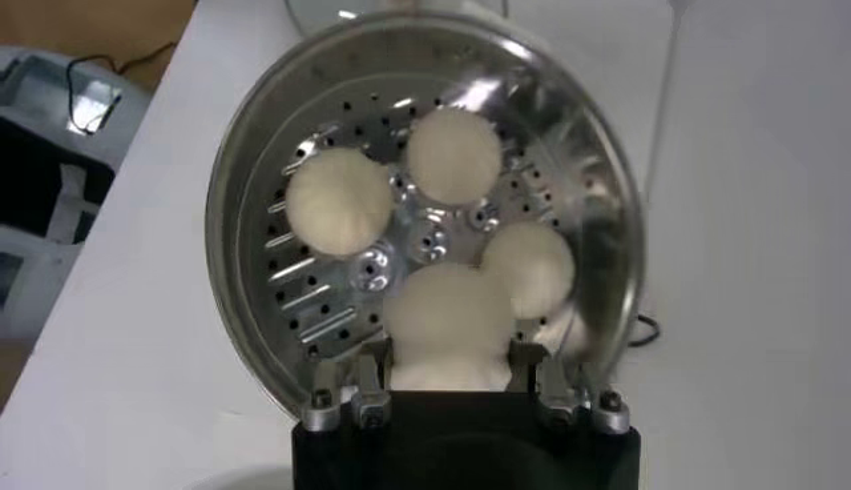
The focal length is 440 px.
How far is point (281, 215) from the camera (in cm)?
32.3
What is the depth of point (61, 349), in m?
0.40
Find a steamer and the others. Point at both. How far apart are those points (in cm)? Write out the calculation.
Steamer: pixel (232, 239), depth: about 28.2 cm
Others: pixel (339, 200), depth: about 28.8 cm
Difference across the image: about 7.3 cm
Depth difference = 28.8 - 28.2 = 0.6 cm
Straight-line distance = sqrt(difference across the image^2 + depth difference^2) = sqrt(7.3^2 + 0.6^2) = 7.3 cm
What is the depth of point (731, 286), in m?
0.56
